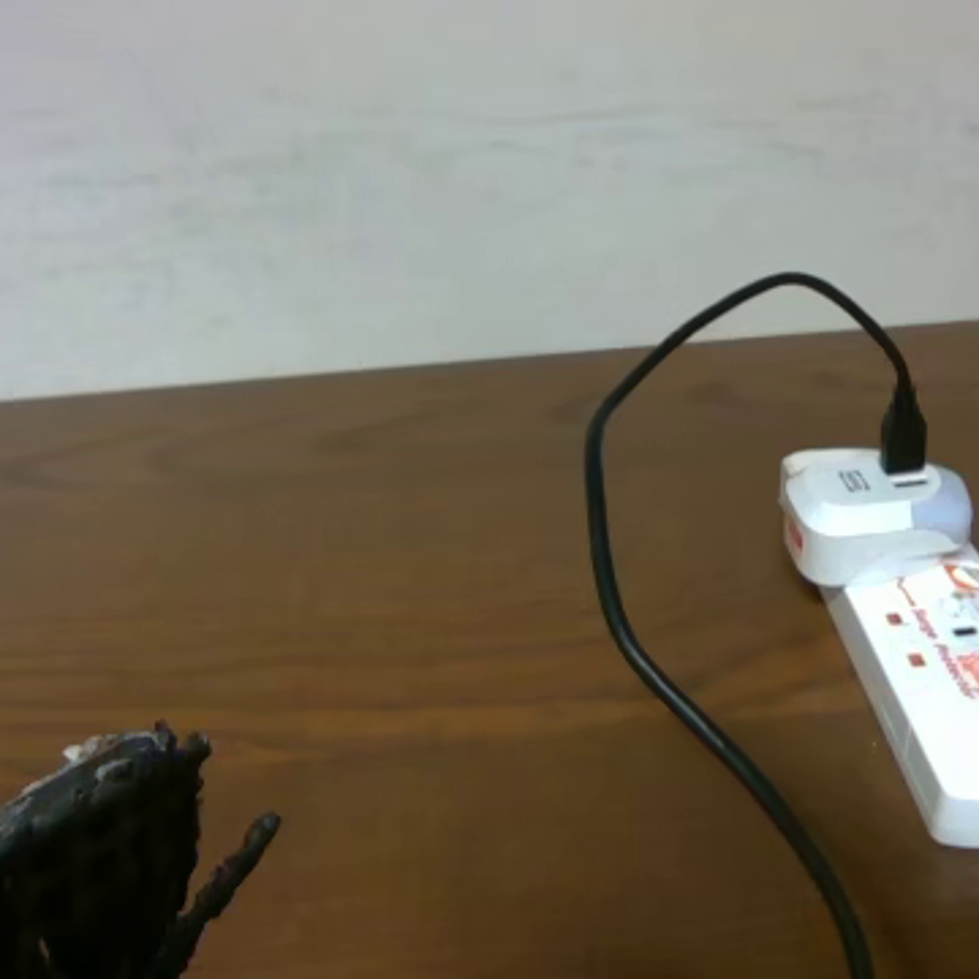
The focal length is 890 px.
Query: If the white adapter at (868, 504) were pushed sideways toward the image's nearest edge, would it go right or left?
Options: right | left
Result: right
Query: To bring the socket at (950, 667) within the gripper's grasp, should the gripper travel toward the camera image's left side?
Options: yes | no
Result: no
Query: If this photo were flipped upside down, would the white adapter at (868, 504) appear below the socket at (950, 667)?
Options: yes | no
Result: yes
